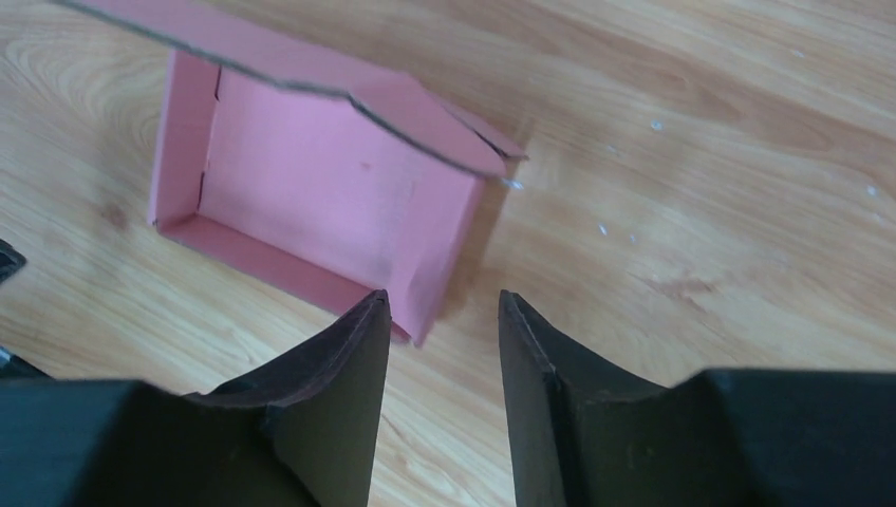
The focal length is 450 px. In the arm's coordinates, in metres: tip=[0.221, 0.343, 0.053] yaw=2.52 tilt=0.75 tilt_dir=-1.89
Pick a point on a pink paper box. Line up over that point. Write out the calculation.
Pink paper box: pixel (324, 168)
Where the gripper would land: (446, 286)
Gap right in the picture ≈ -0.056 m
Gap up in the picture ≈ 0.045 m
Picture right, in the arm's axes = (cos(yaw), sin(yaw)) = (cos(2.52), sin(2.52)) = (-0.813, 0.582)
Picture up, in the arm's axes = (-sin(yaw), cos(yaw)) = (-0.582, -0.813)
Move = gap right × picture right + gap up × picture up = -0.056 × (-0.813, 0.582) + 0.045 × (-0.582, -0.813) = (0.019, -0.069) m
Target = tip + move = (0.221, 0.343) + (0.019, -0.069) = (0.240, 0.274) m
Length of the move = √(0.019² + (-0.069)²) = 0.072 m
Lined up before moving (within 0.02 m)? 0.072 ≥ 0.02, so no
